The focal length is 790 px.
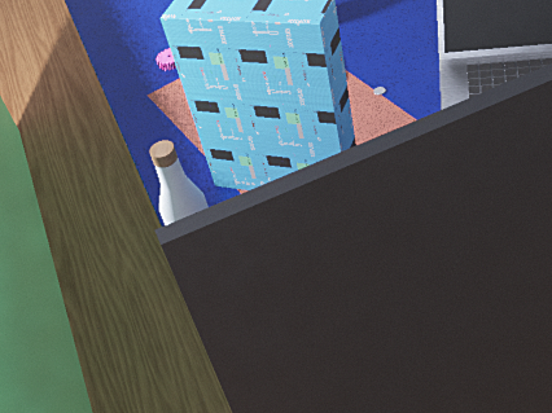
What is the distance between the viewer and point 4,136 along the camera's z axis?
2.265m

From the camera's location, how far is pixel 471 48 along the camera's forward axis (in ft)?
4.277

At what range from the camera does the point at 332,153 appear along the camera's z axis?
1.075 meters

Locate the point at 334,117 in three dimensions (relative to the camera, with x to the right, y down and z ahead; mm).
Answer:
(76, -115, 1025)

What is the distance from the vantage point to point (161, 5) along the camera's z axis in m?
1.642

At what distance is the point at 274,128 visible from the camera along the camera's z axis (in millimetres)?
1080

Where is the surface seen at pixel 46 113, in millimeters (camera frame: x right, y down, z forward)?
(-800, -325, 2713)

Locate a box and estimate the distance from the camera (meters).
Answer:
(261,82), 1.026 meters

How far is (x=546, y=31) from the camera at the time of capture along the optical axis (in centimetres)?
127.6

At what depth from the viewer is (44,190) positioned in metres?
2.417

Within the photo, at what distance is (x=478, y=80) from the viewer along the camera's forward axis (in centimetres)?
126.0
